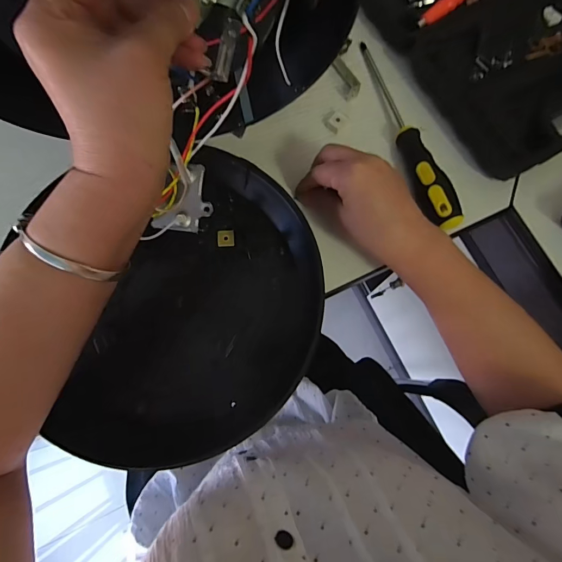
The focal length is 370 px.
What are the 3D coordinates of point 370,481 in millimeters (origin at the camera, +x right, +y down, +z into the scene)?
(60, 135, 247)

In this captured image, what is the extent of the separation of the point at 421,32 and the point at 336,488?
0.421 meters

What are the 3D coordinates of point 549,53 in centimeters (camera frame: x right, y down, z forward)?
(28.3, -24.0, 38.7)

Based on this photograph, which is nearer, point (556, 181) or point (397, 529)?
point (397, 529)

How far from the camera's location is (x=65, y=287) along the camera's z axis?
19.9 cm

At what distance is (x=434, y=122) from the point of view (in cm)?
37.3

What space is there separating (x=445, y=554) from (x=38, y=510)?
5.088 ft

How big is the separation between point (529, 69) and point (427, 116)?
0.393 feet

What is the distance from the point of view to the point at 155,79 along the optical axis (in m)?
0.176

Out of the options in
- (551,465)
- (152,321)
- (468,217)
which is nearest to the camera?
(551,465)

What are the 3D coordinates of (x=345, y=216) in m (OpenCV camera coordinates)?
(0.052, -0.052, 0.296)

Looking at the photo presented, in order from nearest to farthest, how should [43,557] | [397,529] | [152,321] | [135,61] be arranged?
[135,61] → [397,529] → [152,321] → [43,557]

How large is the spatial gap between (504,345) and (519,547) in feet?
0.494

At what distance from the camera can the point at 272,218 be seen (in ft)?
1.097

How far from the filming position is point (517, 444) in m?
0.261

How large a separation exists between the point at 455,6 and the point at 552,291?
30.7 centimetres

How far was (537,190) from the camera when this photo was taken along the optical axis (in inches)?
14.22

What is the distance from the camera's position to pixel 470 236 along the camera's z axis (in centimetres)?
47.8

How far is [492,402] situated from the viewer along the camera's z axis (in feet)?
1.087

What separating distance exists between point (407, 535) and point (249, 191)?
0.278 meters

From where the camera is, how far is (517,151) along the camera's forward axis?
1.126 feet

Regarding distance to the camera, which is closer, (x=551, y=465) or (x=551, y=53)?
(x=551, y=465)

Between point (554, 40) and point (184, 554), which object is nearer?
point (184, 554)
